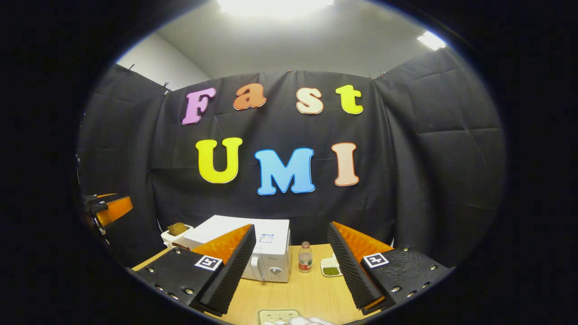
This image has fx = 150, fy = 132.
### Distance of the small bottle seen at (x=305, y=262) from camera < 30 cm?
A: No
B: Yes
A

### Please give distance of the microwave seen at (x=271, y=243) from the small bottle seen at (x=305, y=262).
A: 34.0 cm
B: 19.5 cm
C: 59.4 cm
B

### The spot at pixel (x=225, y=101) and the spot at pixel (x=313, y=118): distance?
A: 62.7 cm
B: 113.5 cm
C: 19.1 cm
D: 34.7 cm
A

### Tell me if the spot at pixel (x=226, y=174) is farther away than the microwave seen at (x=271, y=243).
A: Yes
B: No
A

### I need to know: is the spot at pixel (x=338, y=106) over 40 cm from the camera?
A: No
B: Yes
B

### Let me know the depth of the spot at pixel (x=225, y=101).
A: 316.1 cm
B: 43.9 cm
C: 84.8 cm
D: 163.7 cm
C

